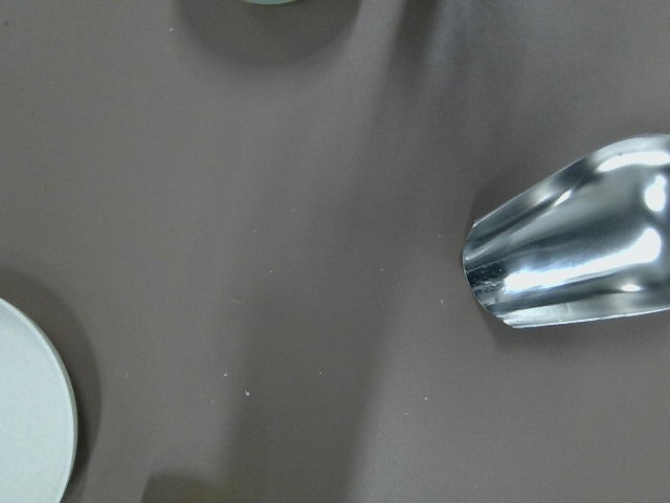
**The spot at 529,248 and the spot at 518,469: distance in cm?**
about 13.8 centimetres

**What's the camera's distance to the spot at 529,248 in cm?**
about 29.5 centimetres

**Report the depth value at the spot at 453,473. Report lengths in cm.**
about 30.6 centimetres

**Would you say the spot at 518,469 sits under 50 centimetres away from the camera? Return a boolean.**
true

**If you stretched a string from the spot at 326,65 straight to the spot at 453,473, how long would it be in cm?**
about 28.1 centimetres

